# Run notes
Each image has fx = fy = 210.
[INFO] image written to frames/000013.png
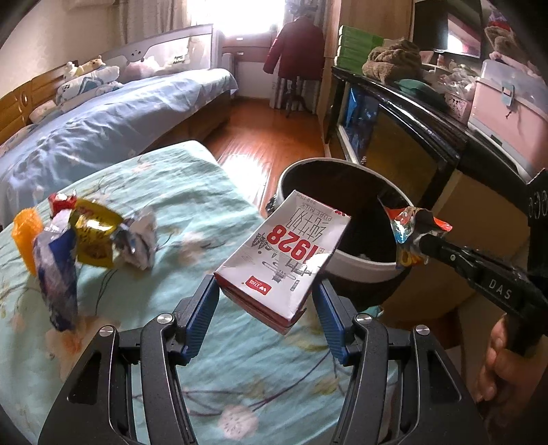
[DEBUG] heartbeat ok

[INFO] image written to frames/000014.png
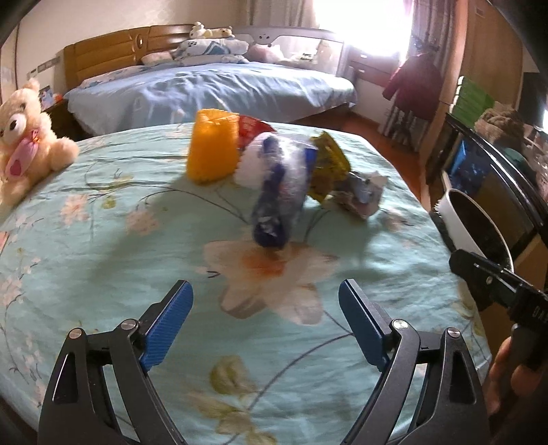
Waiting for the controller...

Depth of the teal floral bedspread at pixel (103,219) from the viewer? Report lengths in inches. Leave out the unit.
7.2
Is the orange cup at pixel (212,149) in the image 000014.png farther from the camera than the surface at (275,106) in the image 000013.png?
nope
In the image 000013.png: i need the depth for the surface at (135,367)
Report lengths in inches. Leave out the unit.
4.8
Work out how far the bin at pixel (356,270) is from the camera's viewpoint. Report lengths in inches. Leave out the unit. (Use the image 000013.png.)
7.1
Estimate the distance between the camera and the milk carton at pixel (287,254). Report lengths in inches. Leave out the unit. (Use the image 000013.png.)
4.6
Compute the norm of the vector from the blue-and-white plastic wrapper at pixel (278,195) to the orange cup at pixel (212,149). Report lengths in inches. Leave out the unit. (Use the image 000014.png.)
4.0
